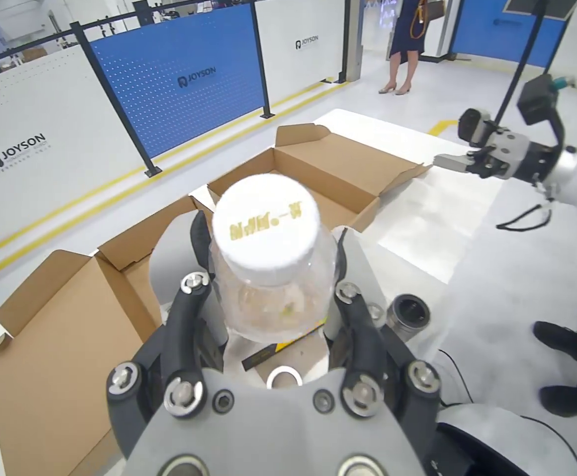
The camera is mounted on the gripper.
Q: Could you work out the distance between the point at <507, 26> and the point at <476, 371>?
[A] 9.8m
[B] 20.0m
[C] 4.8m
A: C
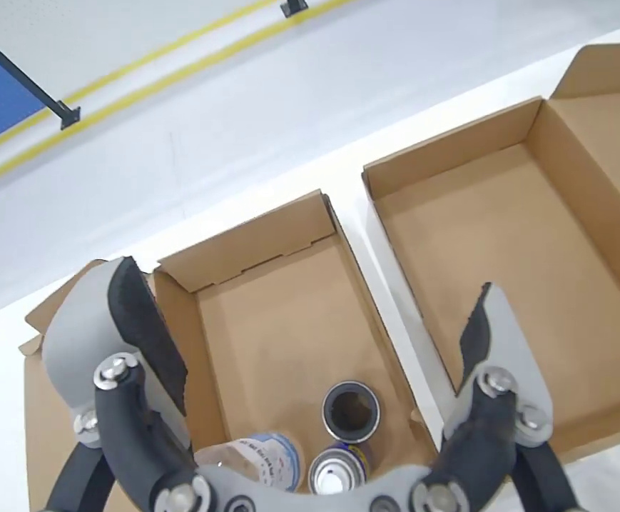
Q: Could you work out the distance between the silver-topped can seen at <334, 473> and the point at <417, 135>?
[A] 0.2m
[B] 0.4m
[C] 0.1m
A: B
